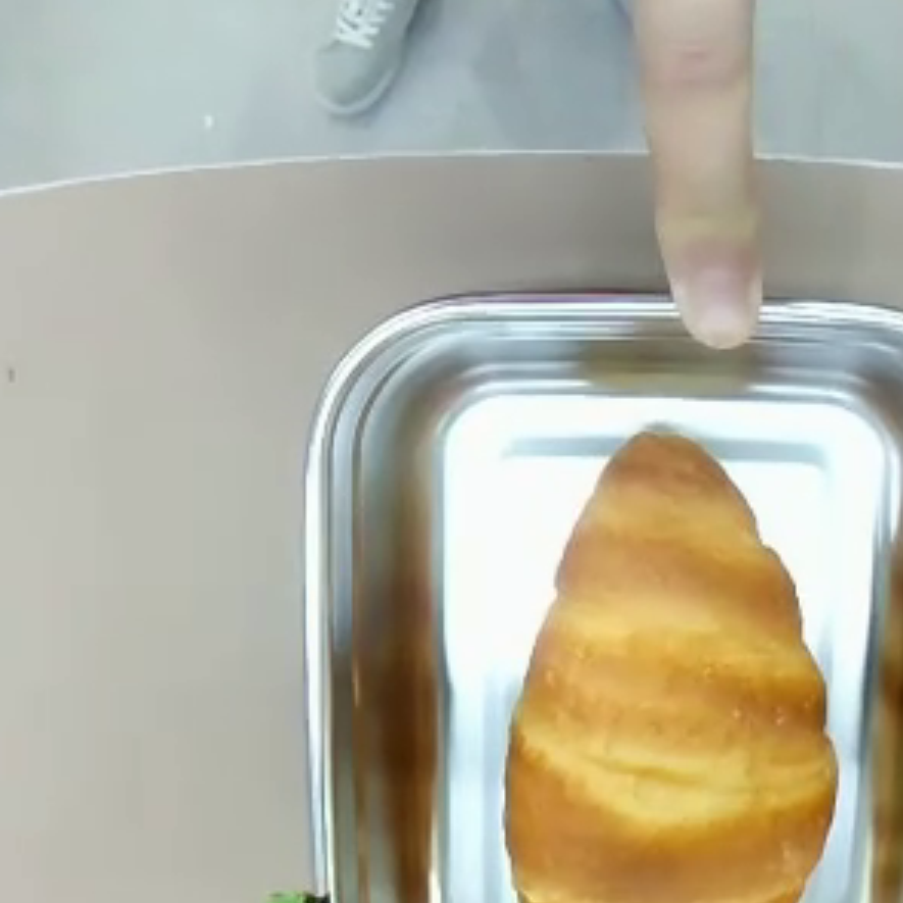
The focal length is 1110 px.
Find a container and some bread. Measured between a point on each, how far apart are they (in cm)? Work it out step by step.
Container: at (365, 616), depth ≈ 21.8 cm
Bread: at (665, 754), depth ≈ 20.6 cm
Difference in the image plane ≈ 6.4 cm
Depth difference = 21.8 - 20.6 = 1.2 cm
Distance = √(difference in the image plane² + depth difference²) = √(6.4² + 1.2²) = 6.5 cm
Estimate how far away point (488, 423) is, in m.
0.240
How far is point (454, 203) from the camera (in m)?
0.236
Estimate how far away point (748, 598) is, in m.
0.213
